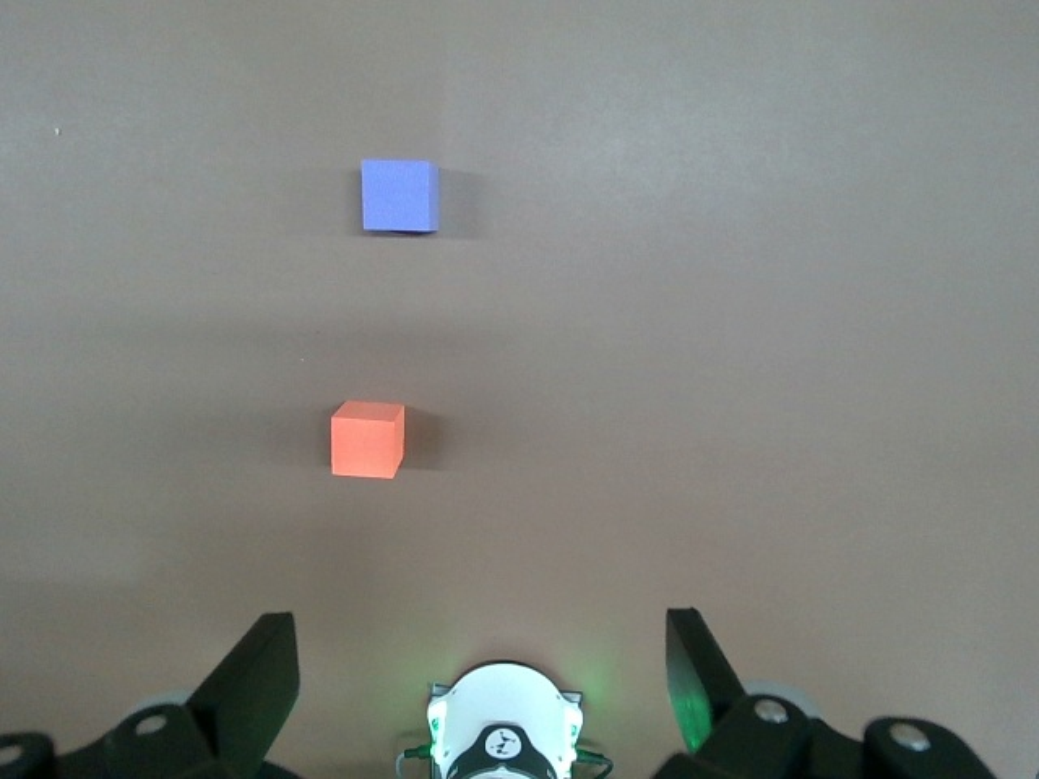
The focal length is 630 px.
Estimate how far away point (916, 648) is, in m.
0.742
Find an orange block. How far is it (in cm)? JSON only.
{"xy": [366, 429], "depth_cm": 61.2}
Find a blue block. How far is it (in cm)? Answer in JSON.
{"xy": [398, 187], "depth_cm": 55.3}
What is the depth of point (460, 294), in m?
0.637
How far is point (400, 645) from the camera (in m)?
0.752
